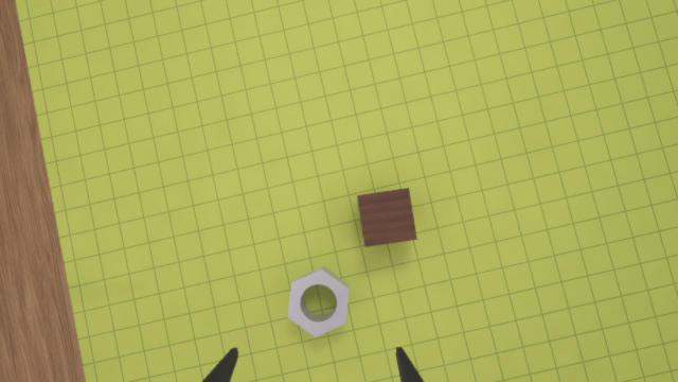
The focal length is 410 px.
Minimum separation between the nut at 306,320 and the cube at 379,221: 1.1 in
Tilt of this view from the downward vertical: 4°
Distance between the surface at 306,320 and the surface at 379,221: 3.2 in
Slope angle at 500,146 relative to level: 0°
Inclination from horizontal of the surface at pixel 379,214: 0°
